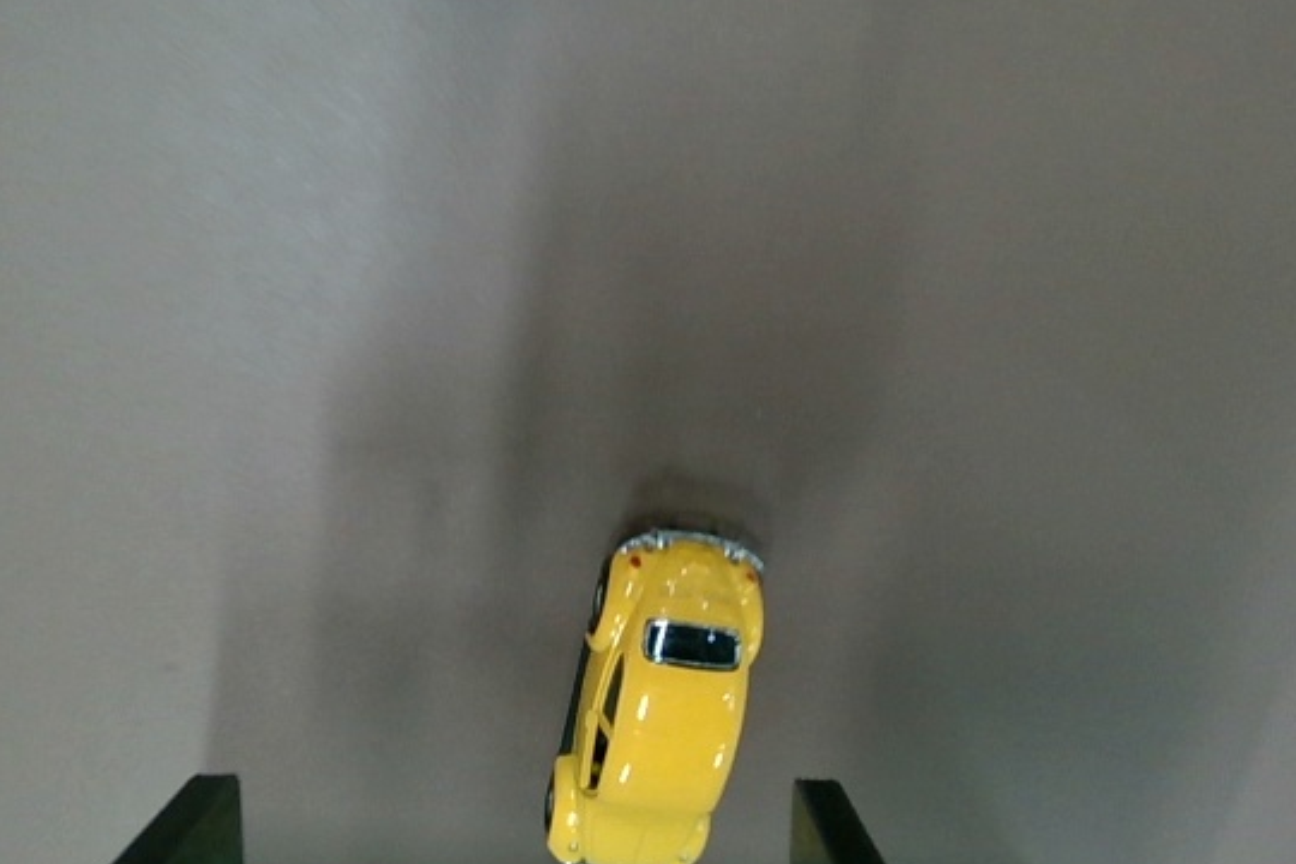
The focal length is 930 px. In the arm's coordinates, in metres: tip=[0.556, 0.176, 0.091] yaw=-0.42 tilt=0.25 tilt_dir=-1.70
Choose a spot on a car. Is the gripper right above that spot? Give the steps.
Car: at (661, 702)
Spot straight below the gripper: (515, 567)
Gap right in the image ≈ 0.036 m
Gap up in the image ≈ -0.026 m
Image right, in the arm's axes = (cos(yaw), sin(yaw)) = (cos(-0.42), sin(-0.42)) = (0.913, -0.408)
Image up, in the arm's axes = (-sin(yaw), cos(yaw)) = (0.408, 0.913)
Move = gap right * image right + gap up * image up = 0.036 * (0.913, -0.408) + (-0.026) * (0.408, 0.913) = (0.022, -0.038) m
New position = tip + move = (0.556, 0.176) + (0.022, -0.038) = (0.578, 0.138) m
Distance to move = sqrt(0.022^2 + (-0.038)^2) = 0.044 m
Lined up (within 0.02 m)? 0.044 >= 0.02, so no
